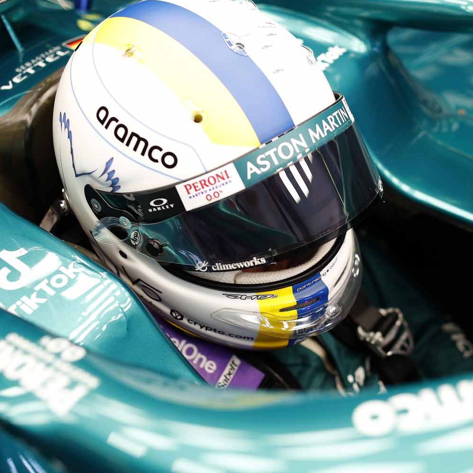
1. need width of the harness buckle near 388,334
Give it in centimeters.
~6 cm
